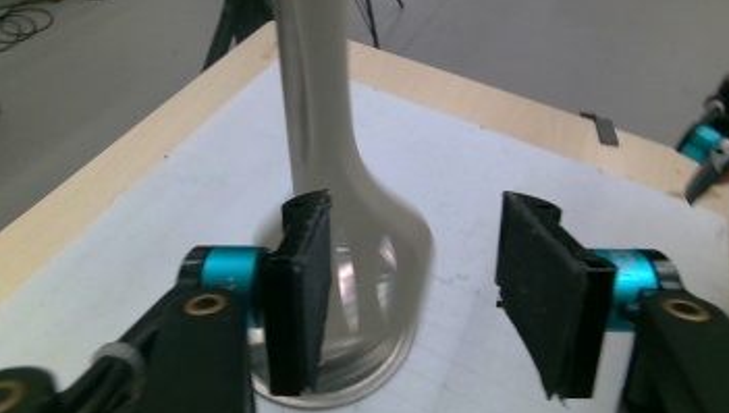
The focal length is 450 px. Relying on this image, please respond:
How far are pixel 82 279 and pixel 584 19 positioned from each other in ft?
6.912

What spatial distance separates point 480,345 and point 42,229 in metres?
0.369

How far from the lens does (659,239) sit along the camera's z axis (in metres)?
0.400

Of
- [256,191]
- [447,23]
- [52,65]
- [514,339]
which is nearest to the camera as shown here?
[514,339]

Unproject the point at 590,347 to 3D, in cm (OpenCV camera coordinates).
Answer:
(3.8, 2.4, 7.5)

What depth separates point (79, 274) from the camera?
34.6 centimetres

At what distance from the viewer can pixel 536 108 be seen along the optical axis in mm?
531

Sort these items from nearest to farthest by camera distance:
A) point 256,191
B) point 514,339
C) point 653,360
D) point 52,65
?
1. point 653,360
2. point 514,339
3. point 256,191
4. point 52,65

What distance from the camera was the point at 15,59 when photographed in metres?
1.518

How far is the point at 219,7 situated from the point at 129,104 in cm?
62.9

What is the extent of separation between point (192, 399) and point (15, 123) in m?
1.649

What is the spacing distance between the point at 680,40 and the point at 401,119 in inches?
76.67

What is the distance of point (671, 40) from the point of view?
6.002 ft

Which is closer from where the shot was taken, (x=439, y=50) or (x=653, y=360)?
(x=653, y=360)

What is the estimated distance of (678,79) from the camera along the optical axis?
1656 mm

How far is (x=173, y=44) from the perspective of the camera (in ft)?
5.304

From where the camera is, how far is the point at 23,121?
4.402 feet

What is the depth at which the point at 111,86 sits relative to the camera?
4.784 ft

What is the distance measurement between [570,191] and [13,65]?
179.0cm

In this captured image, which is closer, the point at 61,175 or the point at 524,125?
the point at 524,125

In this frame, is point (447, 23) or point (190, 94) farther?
point (447, 23)

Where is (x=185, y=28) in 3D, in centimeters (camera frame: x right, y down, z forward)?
(-66.7, -66.8, 169.0)

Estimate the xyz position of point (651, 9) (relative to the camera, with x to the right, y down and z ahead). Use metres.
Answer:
(1.288, -0.887, 1.989)
